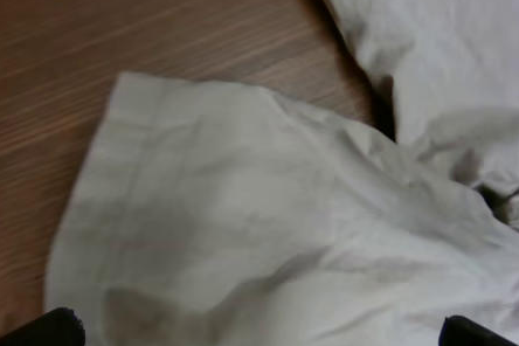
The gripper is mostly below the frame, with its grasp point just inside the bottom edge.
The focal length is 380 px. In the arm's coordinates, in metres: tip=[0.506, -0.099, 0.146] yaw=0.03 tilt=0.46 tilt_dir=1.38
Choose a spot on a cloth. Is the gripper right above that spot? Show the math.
Cloth: pixel (274, 251)
Spot straight below the gripper: (234, 246)
Offset right in the picture ~ 0.026 m
Offset up in the picture ~ -0.004 m
Picture right, in the arm's axes = (cos(yaw), sin(yaw)) = (cos(0.03), sin(0.03)) = (1.000, 0.030)
Picture up, in the arm's axes = (-sin(yaw), cos(yaw)) = (-0.030, 1.000)
Move = offset right * picture right + offset up * picture up = 0.026 * (1.000, 0.030) + (-0.004) * (-0.030, 1.000) = (0.026, -0.003) m
Goal = tip + move = (0.506, -0.099) + (0.026, -0.003) = (0.532, -0.102) m
Length of the move = sqrt(0.026**2 + (-0.003)**2) = 0.026 m
Lined up (within 0.02 m)? 0.026 >= 0.02, so no
